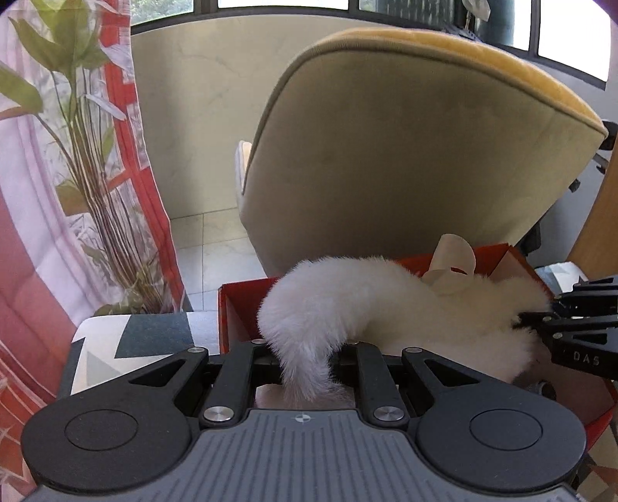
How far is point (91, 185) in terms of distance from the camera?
356 mm

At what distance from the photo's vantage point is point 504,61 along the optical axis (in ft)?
0.41

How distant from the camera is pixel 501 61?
4.92 inches

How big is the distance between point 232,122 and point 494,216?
50.63 inches

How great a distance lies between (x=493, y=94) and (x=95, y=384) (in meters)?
0.48

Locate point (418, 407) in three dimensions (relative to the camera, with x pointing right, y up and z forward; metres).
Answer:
(0.033, -0.042, 0.070)

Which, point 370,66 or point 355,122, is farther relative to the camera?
point 355,122

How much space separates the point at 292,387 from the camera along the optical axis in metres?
0.09

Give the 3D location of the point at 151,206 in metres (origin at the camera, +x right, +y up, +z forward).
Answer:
(-0.340, 0.122, 0.572)

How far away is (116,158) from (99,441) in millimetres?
528

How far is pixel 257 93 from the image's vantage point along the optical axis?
1.18 metres

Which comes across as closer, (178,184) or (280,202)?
(280,202)

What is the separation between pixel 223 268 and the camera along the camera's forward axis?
1.24 meters

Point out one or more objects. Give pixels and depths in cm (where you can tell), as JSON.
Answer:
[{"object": "plant", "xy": [89, 185], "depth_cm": 35.1}, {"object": "open red box", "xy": [241, 304], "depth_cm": 22.8}, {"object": "patterned cloth", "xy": [135, 340], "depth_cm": 31.8}, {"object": "red-and-white curtain", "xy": [30, 251]}]

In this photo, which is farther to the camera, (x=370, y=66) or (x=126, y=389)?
(x=370, y=66)

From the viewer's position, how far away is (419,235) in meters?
0.27

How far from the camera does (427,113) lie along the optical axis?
0.520ft

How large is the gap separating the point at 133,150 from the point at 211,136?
876 millimetres
